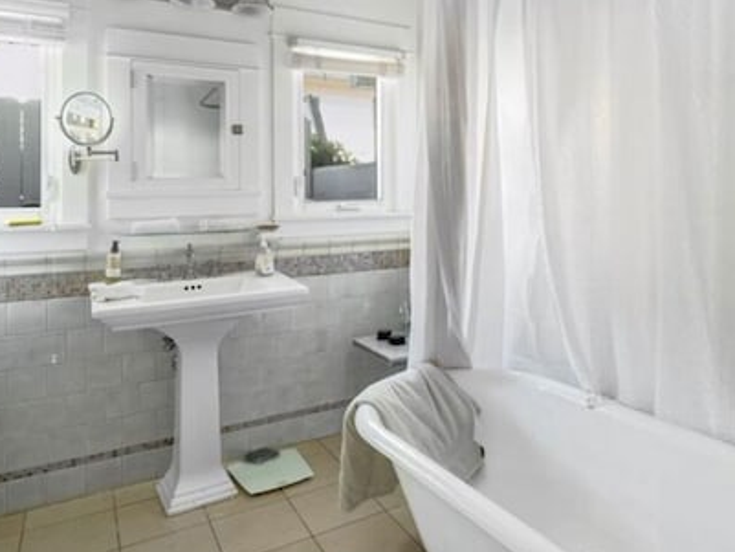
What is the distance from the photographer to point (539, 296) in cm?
219

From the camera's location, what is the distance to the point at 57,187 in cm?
267

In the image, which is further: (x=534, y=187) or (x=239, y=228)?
(x=239, y=228)

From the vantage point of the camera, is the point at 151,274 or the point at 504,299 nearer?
the point at 504,299

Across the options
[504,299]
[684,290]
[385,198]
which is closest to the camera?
[684,290]

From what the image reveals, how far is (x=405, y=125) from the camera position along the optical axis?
327cm

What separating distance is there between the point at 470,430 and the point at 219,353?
1.37 meters

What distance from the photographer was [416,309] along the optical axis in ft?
7.52

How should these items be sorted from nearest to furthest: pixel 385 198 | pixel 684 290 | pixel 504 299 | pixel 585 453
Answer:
pixel 684 290, pixel 585 453, pixel 504 299, pixel 385 198

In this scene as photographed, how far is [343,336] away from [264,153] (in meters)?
1.09

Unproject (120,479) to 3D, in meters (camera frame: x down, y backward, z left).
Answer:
(0.92, -2.89, 1.11)

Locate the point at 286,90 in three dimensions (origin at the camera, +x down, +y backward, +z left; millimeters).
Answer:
(-990, -2998, 417)

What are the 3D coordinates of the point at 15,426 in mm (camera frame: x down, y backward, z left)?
(616, -2691, 1461)

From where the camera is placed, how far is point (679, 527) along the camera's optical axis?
1.62m

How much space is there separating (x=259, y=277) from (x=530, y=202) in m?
1.41

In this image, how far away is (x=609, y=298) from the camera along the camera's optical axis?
189 centimetres

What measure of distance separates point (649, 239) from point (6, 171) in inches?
104

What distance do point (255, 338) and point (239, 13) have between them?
1.64 meters

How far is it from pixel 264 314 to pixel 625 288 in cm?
186

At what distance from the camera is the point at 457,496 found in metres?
1.38

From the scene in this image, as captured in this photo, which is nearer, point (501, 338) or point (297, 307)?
point (501, 338)

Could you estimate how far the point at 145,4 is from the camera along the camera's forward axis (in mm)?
2695

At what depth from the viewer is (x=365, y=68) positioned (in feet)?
10.4
